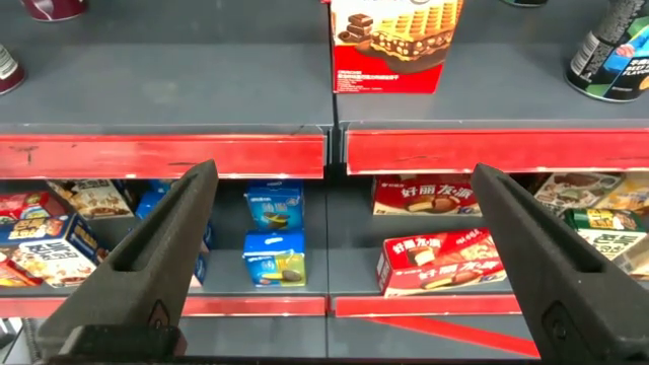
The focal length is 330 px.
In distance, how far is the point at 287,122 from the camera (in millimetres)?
288

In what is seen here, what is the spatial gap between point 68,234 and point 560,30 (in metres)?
0.72

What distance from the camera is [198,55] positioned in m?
0.36

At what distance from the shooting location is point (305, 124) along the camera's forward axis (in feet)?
0.94

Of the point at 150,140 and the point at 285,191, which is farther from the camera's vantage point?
the point at 285,191

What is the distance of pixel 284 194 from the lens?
583 millimetres

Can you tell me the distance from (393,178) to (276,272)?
270 millimetres

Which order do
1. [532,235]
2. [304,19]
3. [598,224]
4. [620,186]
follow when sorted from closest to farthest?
[532,235], [304,19], [598,224], [620,186]

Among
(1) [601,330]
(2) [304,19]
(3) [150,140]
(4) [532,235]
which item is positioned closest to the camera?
(1) [601,330]

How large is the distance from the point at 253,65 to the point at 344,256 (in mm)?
421

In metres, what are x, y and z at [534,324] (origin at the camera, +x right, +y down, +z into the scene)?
(0.056, 0.038, 0.087)

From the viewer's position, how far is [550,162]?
28.8cm

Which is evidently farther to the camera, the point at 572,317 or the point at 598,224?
the point at 598,224

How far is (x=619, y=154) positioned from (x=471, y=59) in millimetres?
156

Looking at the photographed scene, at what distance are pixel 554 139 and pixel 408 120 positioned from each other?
0.13 meters

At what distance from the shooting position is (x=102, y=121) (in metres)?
0.29

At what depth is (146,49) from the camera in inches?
14.50

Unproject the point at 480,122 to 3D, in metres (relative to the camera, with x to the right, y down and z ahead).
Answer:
(0.134, -0.051, 0.281)

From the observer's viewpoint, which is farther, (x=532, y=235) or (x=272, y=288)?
(x=272, y=288)

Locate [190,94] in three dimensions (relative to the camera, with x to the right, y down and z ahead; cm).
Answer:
(-12.7, -8.4, 31.6)

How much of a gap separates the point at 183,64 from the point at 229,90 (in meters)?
0.07

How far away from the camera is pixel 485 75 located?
320mm

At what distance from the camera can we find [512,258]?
98 millimetres
